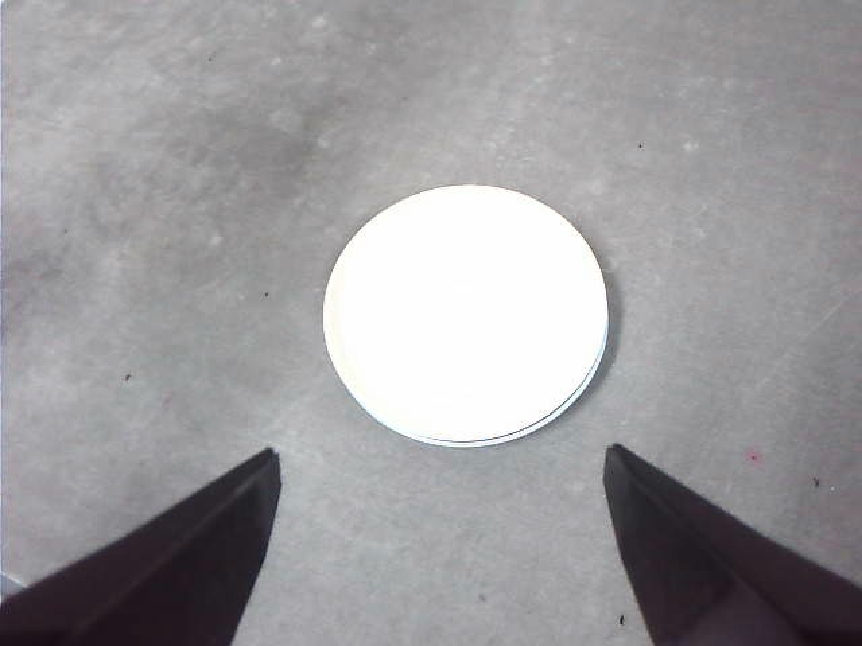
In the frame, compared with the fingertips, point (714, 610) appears lower.
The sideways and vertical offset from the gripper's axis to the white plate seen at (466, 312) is 19mm right and 89mm down.
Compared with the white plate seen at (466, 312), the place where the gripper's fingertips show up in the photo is lower.
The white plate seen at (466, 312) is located 340mm from the end effector's fingertips.
